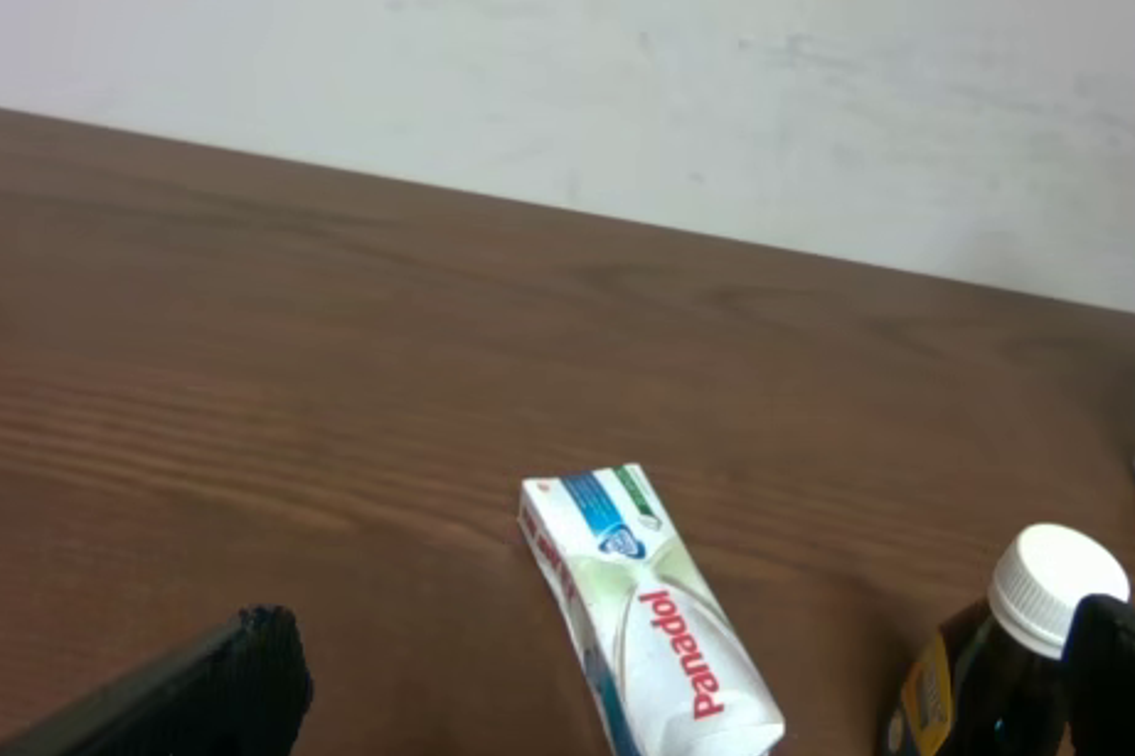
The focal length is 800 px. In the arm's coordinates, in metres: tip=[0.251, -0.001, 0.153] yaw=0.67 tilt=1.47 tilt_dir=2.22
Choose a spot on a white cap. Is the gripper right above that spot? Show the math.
White cap: at (1057, 567)
Spot straight below the gripper: below the image
Gap right in the image ≈ 0.115 m
Gap up in the image ≈ 0.085 m
Image right, in the arm's axes = (cos(yaw), sin(yaw)) = (cos(0.67), sin(0.67)) = (0.784, 0.621)
Image up, in the arm's axes = (-sin(yaw), cos(yaw)) = (-0.621, 0.784)
Move = gap right · image right + gap up · image up = 0.115 · (0.784, 0.621) + 0.085 · (-0.621, 0.784) = (0.037, 0.138) m
Goal = tip + move = (0.251, -0.001) + (0.037, 0.138) = (0.288, 0.137) m
Distance to move = √(0.037² + 0.138²) = 0.143 m
Lined up (within 0.02 m)? 0.143 ≥ 0.02, so no
